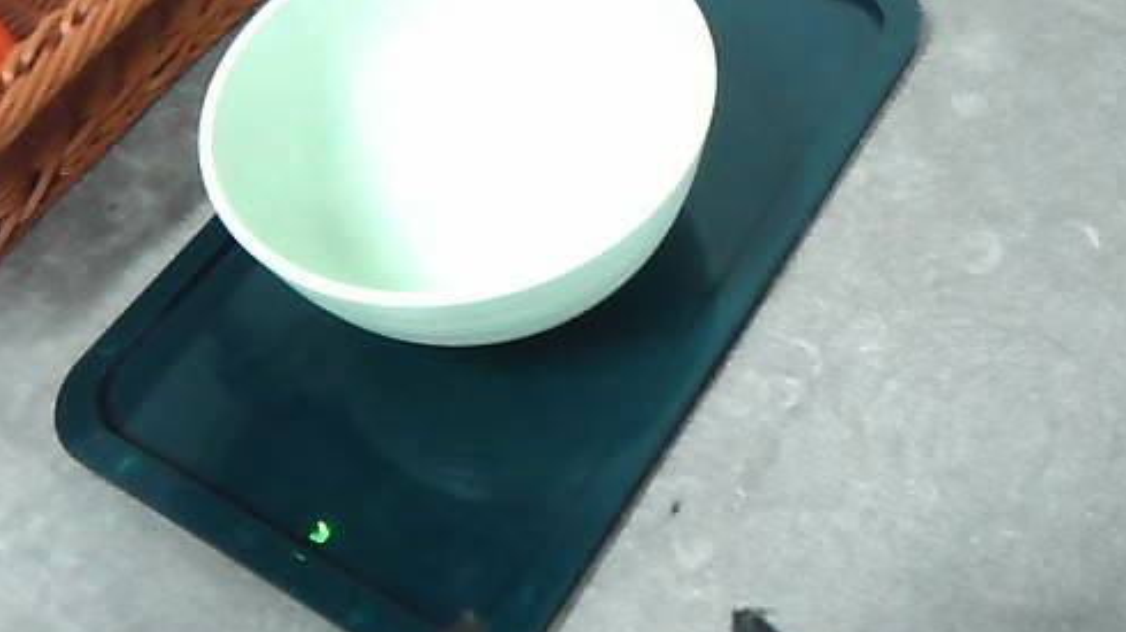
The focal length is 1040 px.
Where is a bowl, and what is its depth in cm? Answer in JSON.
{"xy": [453, 127], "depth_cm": 31.9}
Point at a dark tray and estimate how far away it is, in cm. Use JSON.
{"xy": [403, 483], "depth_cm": 28.2}
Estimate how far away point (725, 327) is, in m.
0.291
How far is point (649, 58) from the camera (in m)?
0.287
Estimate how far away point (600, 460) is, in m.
0.279
